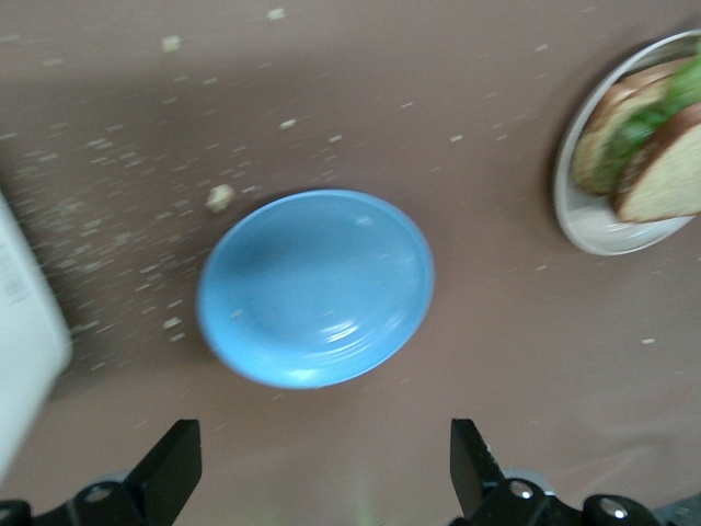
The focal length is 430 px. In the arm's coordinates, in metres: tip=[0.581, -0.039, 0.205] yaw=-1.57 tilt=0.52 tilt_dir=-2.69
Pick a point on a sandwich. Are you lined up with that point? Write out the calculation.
Sandwich: pixel (648, 153)
Where the gripper would land: (276, 218)
Gap right in the image ~ 0.282 m
Gap up in the image ~ 0.041 m
Image right, in the arm's axes = (cos(yaw), sin(yaw)) = (cos(-1.57), sin(-1.57)) = (0.001, -1.000)
Image up, in the arm's axes = (-sin(yaw), cos(yaw)) = (1.000, 0.001)
Move = gap right * image right + gap up * image up = 0.282 * (0.001, -1.000) + 0.041 * (1.000, 0.001) = (0.041, -0.282) m
New position = tip + move = (0.581, -0.039) + (0.041, -0.282) = (0.622, -0.321) m
Length of the move = sqrt(0.041**2 + (-0.282)**2) = 0.285 m
Lined up (within 0.02 m)? 0.285 >= 0.02, so no
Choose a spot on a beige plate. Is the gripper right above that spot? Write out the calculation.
Beige plate: pixel (593, 229)
Where the gripper would land: (276, 218)
Gap right in the image ~ 0.302 m
Gap up in the image ~ -0.050 m
Image right, in the arm's axes = (cos(yaw), sin(yaw)) = (cos(-1.57), sin(-1.57)) = (0.001, -1.000)
Image up, in the arm's axes = (-sin(yaw), cos(yaw)) = (1.000, 0.001)
Move = gap right * image right + gap up * image up = 0.302 * (0.001, -1.000) + (-0.050) * (1.000, 0.001) = (-0.050, -0.302) m
New position = tip + move = (0.581, -0.039) + (-0.050, -0.302) = (0.531, -0.341) m
Length of the move = sqrt((-0.050)**2 + (-0.302)**2) = 0.306 m
Lined up (within 0.02 m)? 0.306 >= 0.02, so no
